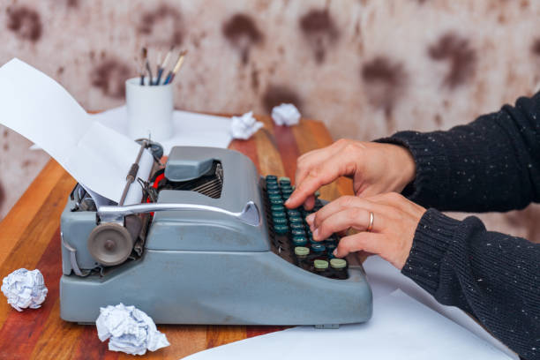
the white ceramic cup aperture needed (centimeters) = 7.2
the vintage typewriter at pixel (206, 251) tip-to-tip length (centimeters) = 30.0
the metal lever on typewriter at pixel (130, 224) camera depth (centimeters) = 85.9
